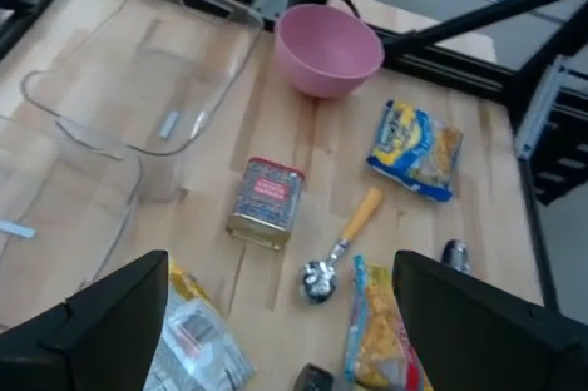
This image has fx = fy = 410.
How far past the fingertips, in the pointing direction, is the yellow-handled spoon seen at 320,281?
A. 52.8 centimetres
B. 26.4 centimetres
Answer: B. 26.4 centimetres
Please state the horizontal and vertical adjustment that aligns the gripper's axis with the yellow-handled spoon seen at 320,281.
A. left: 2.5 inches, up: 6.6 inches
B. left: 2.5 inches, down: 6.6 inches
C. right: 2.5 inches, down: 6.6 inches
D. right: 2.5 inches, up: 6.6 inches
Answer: C. right: 2.5 inches, down: 6.6 inches
